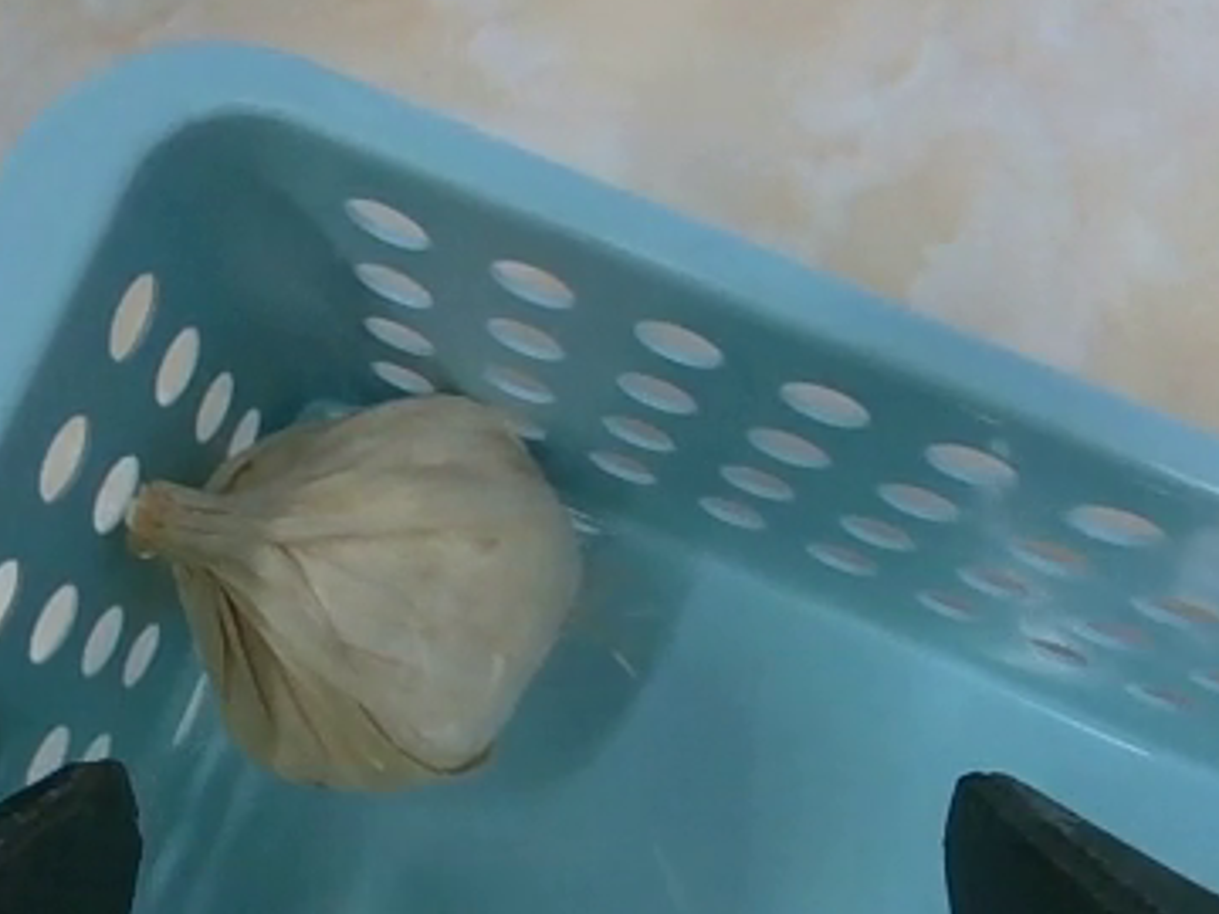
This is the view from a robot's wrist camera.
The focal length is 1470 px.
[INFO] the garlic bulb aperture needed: 1.8 inches
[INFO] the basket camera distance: 6.2 inches
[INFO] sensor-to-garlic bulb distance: 6.3 inches
